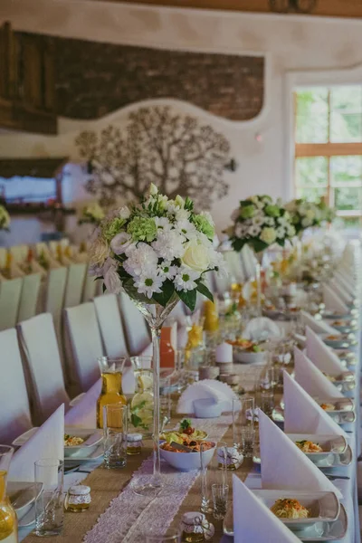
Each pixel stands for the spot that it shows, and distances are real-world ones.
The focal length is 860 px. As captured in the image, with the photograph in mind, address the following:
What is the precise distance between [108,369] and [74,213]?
37.6 ft

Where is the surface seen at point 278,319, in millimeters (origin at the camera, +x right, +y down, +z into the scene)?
(600, 299, 5328)

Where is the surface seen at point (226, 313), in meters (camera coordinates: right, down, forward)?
(0.26, 0.24, 4.96)

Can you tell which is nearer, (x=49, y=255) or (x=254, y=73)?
(x=49, y=255)

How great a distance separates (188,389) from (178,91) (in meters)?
11.6

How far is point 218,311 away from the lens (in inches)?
212

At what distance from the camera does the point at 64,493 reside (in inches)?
80.1

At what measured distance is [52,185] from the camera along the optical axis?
45.2 feet

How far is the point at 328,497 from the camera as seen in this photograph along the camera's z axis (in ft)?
6.05

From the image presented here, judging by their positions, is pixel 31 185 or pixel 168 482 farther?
pixel 31 185

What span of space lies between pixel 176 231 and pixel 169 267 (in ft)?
0.31

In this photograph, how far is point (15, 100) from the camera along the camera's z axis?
12281 millimetres

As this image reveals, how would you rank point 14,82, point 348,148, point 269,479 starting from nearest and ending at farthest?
1. point 269,479
2. point 14,82
3. point 348,148

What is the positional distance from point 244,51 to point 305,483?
41.3 feet

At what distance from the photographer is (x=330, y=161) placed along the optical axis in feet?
50.2

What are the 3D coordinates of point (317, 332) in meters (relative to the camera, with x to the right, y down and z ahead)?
(0.71, 0.32, 4.50)

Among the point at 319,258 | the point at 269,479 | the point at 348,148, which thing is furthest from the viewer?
the point at 348,148

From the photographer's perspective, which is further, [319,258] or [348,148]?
[348,148]

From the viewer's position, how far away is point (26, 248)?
10648mm

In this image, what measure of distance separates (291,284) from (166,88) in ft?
28.1

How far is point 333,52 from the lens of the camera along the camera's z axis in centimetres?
1381

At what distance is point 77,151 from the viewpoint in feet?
46.1

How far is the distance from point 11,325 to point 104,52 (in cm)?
912
